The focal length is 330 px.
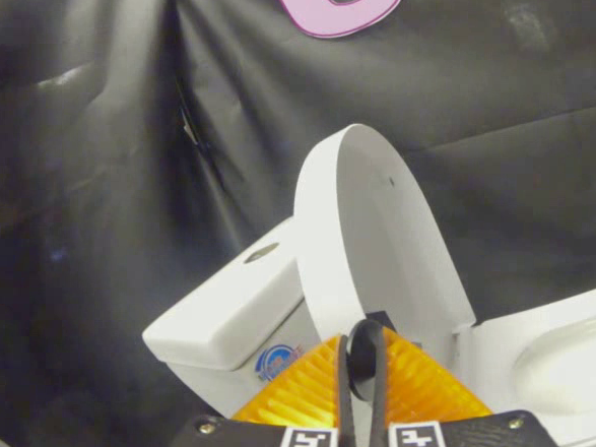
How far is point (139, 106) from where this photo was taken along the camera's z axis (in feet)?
1.536

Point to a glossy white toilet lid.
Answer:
(370, 224)

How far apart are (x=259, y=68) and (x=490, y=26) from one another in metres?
0.353

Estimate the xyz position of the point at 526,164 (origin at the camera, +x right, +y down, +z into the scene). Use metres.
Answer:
(0.297, -0.090, 0.357)

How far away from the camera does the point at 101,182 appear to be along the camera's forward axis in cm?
44.8

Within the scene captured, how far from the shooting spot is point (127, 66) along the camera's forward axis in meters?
0.451

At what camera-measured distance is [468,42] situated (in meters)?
0.326

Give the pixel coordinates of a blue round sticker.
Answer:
(276, 362)

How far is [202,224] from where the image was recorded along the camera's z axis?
52.1 centimetres

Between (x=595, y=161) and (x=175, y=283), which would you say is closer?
(x=595, y=161)

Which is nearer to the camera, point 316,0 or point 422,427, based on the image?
point 422,427

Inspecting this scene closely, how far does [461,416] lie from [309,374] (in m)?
0.054

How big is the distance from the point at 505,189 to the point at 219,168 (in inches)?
17.51

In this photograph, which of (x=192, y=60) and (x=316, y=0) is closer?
(x=316, y=0)

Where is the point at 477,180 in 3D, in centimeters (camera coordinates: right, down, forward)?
(24.1, -6.7, 40.1)

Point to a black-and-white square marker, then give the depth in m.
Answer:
(415,439), 0.061 m

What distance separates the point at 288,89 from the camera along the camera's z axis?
47.3cm

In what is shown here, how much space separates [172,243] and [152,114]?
236 mm

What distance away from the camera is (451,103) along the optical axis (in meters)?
0.374

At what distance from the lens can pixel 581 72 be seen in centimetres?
26.6
